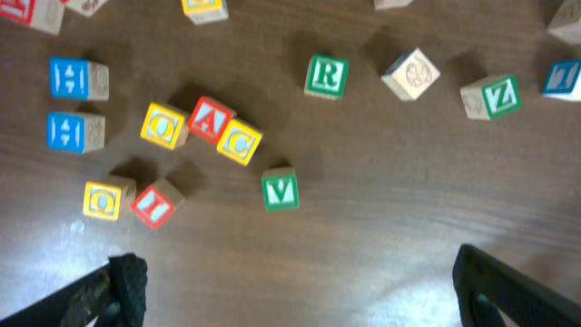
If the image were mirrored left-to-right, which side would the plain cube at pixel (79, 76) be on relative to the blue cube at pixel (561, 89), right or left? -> right
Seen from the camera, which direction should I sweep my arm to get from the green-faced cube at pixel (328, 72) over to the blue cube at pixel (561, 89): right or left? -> right
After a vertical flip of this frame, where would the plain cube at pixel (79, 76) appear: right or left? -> left
